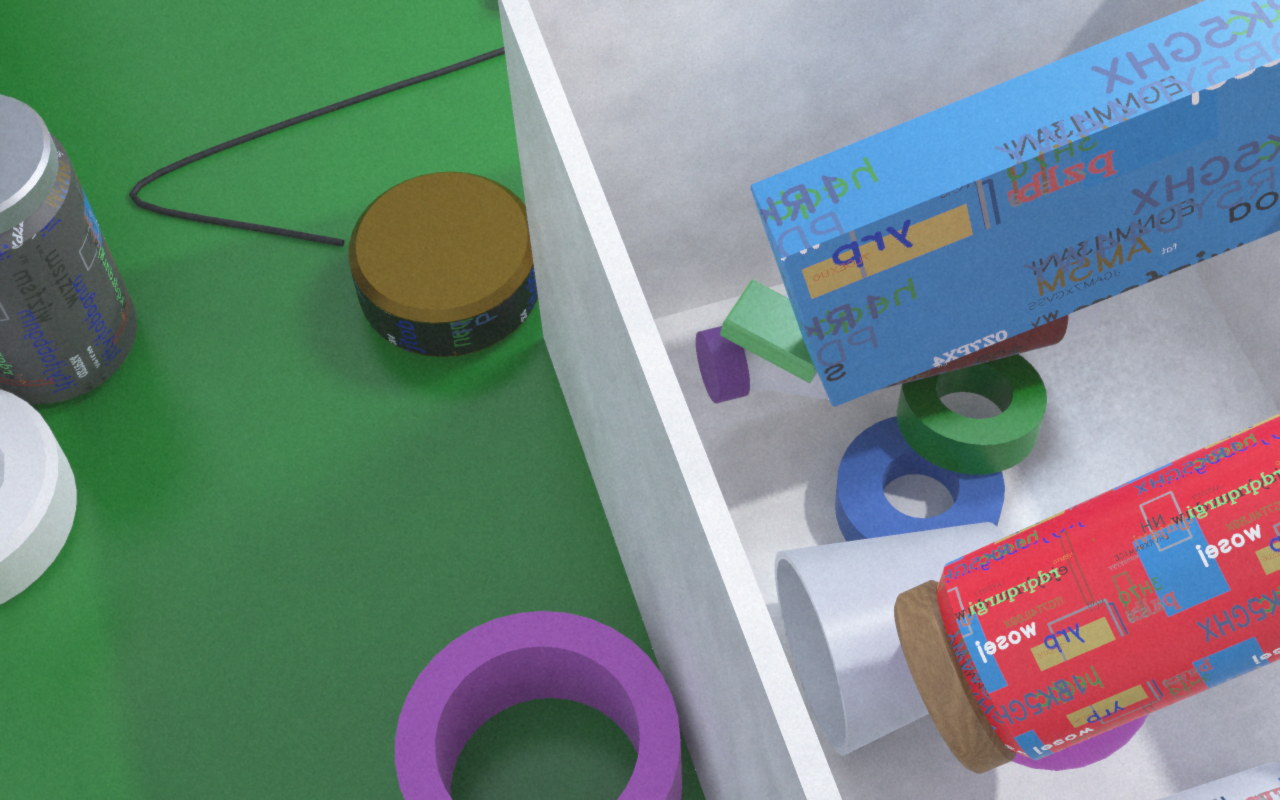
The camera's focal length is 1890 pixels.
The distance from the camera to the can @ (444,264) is 838 mm.
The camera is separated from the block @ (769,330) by 732 mm.
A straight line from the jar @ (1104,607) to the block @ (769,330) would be 212 mm long.
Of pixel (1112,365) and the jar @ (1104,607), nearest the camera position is the jar @ (1104,607).
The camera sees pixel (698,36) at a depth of 713 mm.
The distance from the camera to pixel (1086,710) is 571 mm.
